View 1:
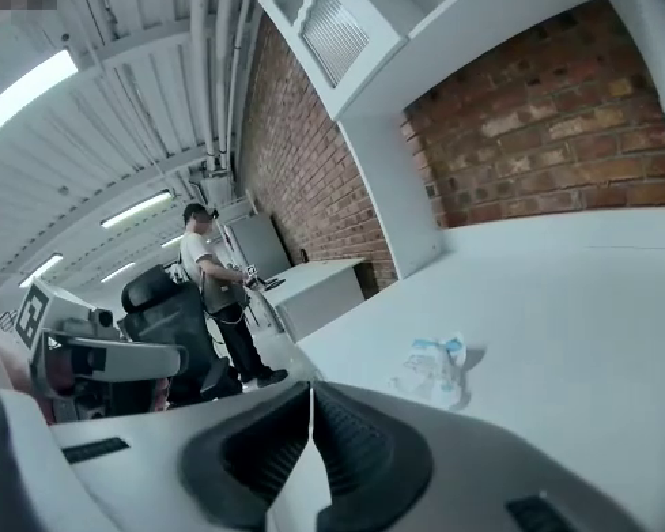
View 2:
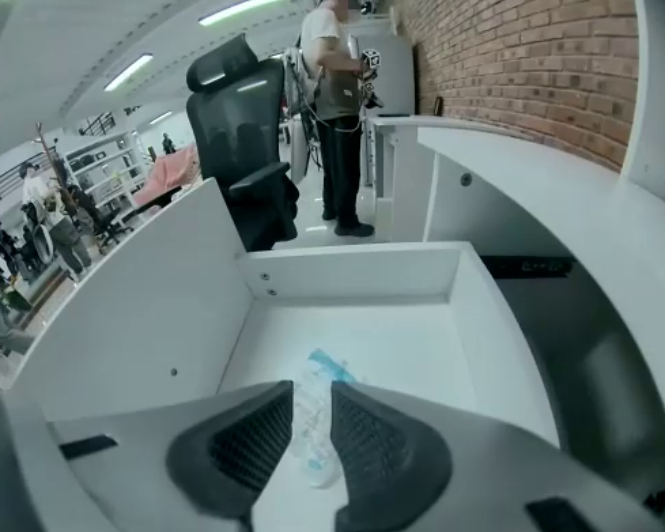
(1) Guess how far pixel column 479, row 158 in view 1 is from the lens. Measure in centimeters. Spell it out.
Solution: Fifty-two centimetres.
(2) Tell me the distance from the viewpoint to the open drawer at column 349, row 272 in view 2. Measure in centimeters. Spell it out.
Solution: Twenty-five centimetres.
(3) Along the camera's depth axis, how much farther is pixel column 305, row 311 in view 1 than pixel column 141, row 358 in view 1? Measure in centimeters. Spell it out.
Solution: Ninety-seven centimetres.
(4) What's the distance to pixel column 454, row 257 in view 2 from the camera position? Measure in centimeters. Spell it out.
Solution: Twenty-three centimetres.
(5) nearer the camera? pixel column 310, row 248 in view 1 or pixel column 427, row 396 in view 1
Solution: Pixel column 427, row 396 in view 1.
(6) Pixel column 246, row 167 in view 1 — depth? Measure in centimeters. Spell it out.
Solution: Two hundred sixty-two centimetres.
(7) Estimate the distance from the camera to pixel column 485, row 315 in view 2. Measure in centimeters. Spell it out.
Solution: Eighteen centimetres.
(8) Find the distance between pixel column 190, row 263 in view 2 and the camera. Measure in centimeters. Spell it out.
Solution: Seventeen centimetres.
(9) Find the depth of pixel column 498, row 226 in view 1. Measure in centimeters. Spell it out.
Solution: Fifty centimetres.
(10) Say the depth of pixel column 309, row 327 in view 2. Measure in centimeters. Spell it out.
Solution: Twenty-five centimetres.
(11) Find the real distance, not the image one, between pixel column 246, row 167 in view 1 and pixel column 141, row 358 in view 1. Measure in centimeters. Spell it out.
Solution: Three hundred ten centimetres.
